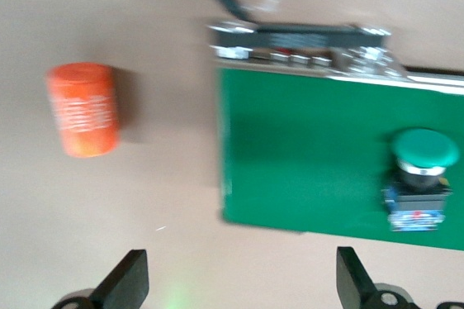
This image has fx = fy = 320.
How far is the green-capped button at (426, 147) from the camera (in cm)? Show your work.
Physical size ≈ 4.3 cm
Edge pixels: (392, 147), (456, 147)
Size in pixels = 456 - 392 = 64 px
Distance = focal length * physical size / size in pixels = 320 * 4.3 / 64 = 21.5 cm
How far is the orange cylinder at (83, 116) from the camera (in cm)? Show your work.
Physical size ≈ 8.8 cm
Edge pixels: (77, 63), (89, 156)
Size in pixels = sqrt((89 - 77)^2 + (156 - 63)^2) = 94 px
Distance = focal length * physical size / size in pixels = 320 * 8.8 / 94 = 30.0 cm
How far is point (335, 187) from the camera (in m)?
0.262
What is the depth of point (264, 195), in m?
0.276
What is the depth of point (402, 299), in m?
0.103
